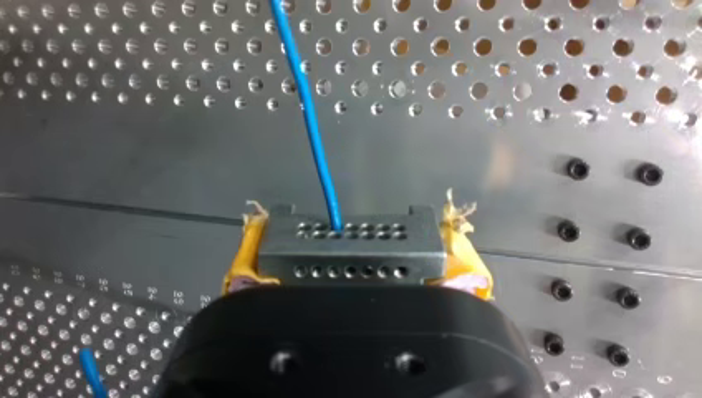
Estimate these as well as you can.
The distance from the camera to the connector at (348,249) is 11.5 centimetres.
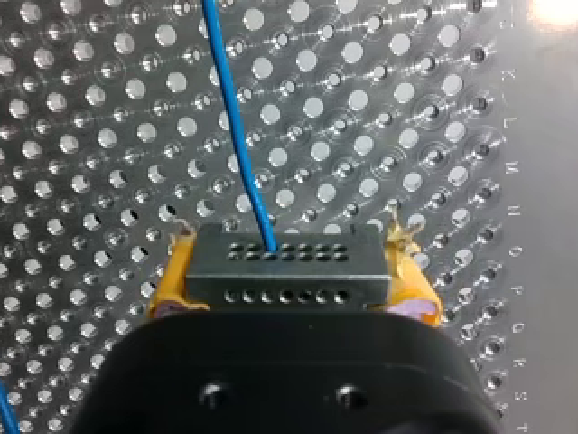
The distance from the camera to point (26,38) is 24.9 centimetres.
